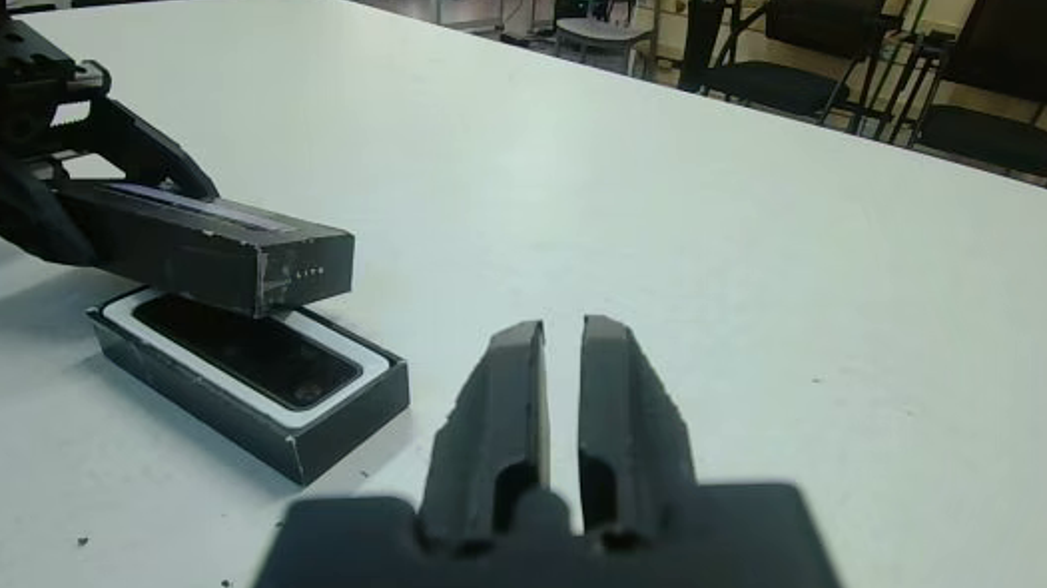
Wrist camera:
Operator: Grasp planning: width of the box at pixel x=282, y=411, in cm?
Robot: approx. 4cm
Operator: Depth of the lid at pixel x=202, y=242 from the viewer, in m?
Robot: approx. 0.20m
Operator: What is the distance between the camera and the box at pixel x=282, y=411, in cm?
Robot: approx. 18cm
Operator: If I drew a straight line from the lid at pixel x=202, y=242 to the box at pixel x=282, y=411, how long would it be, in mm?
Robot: approx. 70mm
